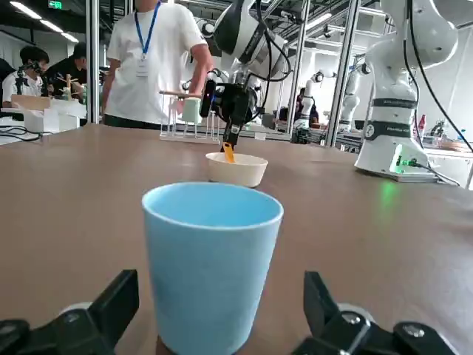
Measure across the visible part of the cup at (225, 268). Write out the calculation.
Real span ~ 6.3 cm
Edges: (149, 268), (269, 268)
Span in pixels = 269 - 149 = 120 px
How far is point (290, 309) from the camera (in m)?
0.21
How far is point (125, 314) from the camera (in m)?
0.12
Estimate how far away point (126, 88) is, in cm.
149.3
